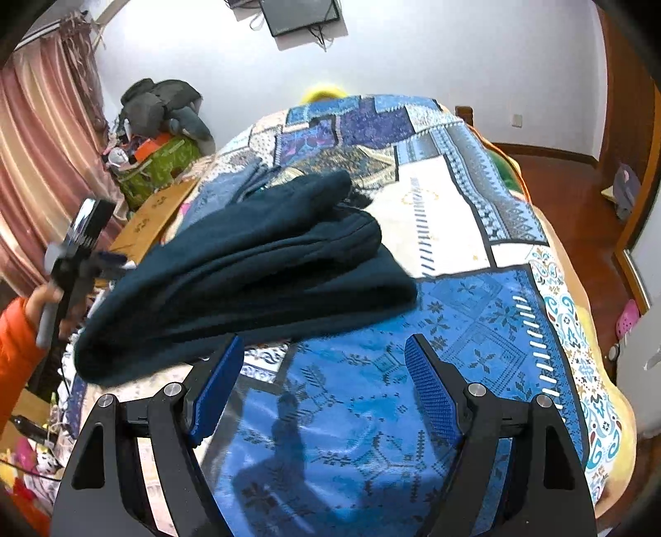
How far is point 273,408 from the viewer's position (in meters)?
0.14

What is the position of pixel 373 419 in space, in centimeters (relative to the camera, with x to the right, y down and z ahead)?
(3.0, 8.6, 13.2)

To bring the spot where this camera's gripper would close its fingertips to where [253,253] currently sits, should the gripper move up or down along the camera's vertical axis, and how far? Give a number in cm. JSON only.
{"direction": "up", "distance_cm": 5.0}

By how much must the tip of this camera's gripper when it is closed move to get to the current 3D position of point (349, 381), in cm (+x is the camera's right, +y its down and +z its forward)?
(1.6, 3.4, 2.7)

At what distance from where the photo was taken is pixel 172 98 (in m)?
1.15

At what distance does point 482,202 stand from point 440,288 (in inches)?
5.70

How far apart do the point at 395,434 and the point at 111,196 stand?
216.0 cm

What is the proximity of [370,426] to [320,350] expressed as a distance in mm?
66

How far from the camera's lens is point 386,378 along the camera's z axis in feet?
0.51

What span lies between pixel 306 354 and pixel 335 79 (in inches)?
62.24

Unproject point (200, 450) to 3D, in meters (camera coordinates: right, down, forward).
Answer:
(-0.077, 0.111, 0.119)

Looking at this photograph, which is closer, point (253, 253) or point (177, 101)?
point (253, 253)

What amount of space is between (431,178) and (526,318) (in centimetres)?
27.8

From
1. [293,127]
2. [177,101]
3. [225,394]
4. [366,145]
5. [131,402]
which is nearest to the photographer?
[131,402]

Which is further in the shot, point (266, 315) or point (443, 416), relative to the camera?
point (266, 315)

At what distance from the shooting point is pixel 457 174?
0.36 m

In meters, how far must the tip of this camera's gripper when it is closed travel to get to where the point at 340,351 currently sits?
0.05

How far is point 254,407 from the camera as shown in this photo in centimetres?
14.5

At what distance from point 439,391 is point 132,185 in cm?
207.8

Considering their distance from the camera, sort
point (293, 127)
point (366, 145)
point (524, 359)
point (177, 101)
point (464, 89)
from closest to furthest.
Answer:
point (524, 359), point (366, 145), point (293, 127), point (464, 89), point (177, 101)

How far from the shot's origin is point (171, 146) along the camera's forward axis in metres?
1.36

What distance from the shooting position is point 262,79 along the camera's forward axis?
1.23 m

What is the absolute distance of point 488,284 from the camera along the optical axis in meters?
0.20

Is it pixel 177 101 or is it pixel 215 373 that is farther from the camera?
pixel 177 101

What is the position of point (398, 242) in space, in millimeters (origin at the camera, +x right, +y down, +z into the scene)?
(83, -36, 275)

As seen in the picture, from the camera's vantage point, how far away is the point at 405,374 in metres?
0.16

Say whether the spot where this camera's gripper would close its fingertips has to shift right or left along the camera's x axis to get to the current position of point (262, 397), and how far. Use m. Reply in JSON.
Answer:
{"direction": "left", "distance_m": 0.041}
